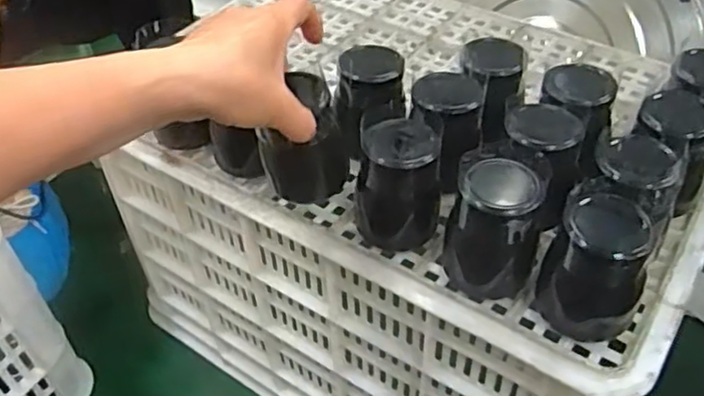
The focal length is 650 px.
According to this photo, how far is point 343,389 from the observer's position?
2.253 ft

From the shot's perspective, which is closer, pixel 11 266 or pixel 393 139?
pixel 393 139

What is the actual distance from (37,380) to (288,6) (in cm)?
54.7

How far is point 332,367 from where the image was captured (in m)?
0.662

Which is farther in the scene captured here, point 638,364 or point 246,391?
point 246,391

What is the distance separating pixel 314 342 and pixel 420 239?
0.201m

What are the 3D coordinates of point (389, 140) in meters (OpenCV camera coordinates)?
(0.028, -0.042, 0.480)

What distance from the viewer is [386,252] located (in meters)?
0.524

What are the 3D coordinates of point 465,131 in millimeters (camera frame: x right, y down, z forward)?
(88, -52, 505)

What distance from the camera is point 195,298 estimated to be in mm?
774

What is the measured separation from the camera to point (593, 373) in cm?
44.2

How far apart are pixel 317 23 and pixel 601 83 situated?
0.237 m

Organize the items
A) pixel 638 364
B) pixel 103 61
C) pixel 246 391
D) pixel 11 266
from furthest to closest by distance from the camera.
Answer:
pixel 246 391 > pixel 11 266 > pixel 638 364 > pixel 103 61

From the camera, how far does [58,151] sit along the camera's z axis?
32.9cm

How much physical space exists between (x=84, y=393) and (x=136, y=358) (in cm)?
7.4

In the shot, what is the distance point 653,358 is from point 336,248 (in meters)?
0.245

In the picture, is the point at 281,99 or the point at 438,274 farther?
the point at 438,274

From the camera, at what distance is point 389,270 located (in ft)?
1.683

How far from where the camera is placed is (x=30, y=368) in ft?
2.367

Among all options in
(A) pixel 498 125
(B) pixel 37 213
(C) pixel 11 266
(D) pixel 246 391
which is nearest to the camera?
(A) pixel 498 125

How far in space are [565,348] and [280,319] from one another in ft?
1.047

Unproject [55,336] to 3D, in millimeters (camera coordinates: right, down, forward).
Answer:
(-342, 159, 747)

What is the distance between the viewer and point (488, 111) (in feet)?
1.689
